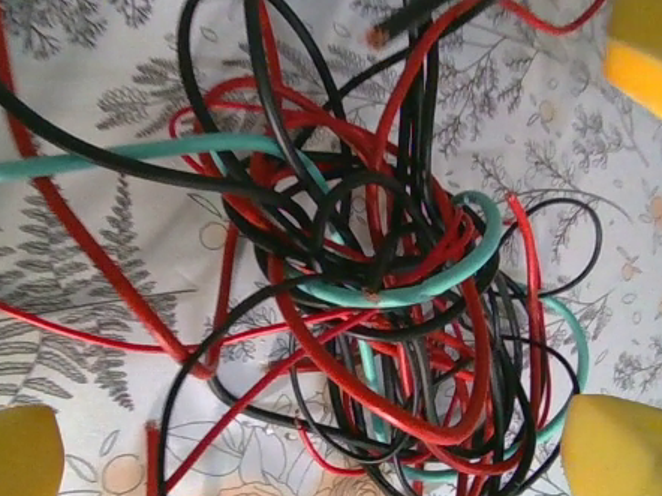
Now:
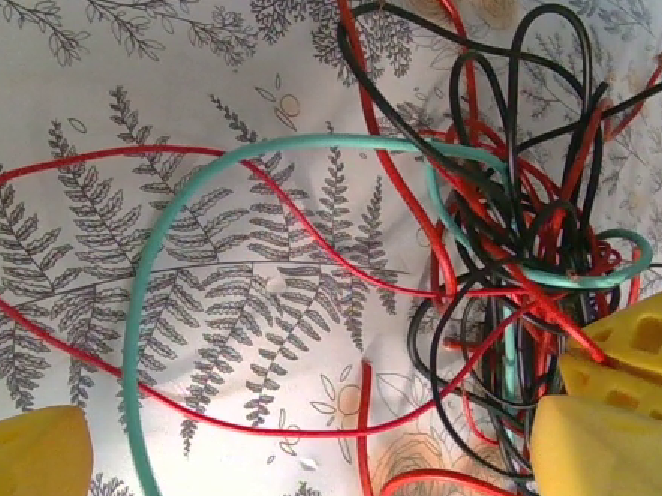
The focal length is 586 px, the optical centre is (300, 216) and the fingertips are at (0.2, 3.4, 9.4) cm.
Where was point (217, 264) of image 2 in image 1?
out of view
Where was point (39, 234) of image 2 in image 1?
out of view
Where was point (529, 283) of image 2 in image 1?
[328, 304]
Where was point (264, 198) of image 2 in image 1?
out of view
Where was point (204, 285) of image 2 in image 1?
out of view
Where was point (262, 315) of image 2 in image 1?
out of view
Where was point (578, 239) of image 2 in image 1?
[418, 207]
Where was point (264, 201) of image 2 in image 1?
out of view
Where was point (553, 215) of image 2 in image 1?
[353, 197]
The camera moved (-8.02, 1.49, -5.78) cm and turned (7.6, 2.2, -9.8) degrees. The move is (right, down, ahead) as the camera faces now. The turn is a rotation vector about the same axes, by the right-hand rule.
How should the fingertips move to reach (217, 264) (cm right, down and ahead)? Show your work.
In image 1: out of view, so can't triangulate
Estimated depth ≈ 17.2 cm
Right of the camera = (x - centre x) × depth / focal length = (217 - 300) × 17.2 / 586 = -2.4 cm
Down from the camera = (y - centre y) × depth / focal length = (264 - 216) × 17.2 / 586 = 1.4 cm
Offset = (right, down, depth) - fingertips = (-2.4, 1.4, 17.2) - (0.2, 3.4, 9.4) = (-2.6, -2.0, 7.8) cm
Between the fingers? no
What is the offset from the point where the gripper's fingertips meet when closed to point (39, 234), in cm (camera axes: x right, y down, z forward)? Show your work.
In image 1: out of view, so can't triangulate
Estimated depth ≈ 14.5 cm
Right of the camera = (x - centre x) × depth / focal length = (39 - 300) × 14.5 / 586 = -6.5 cm
Down from the camera = (y - centre y) × depth / focal length = (234 - 216) × 14.5 / 586 = 0.4 cm
Offset = (right, down, depth) - fingertips = (-6.5, 0.4, 14.5) - (0.2, 3.4, 9.4) = (-6.7, -3.0, 5.1) cm
Between the fingers? no
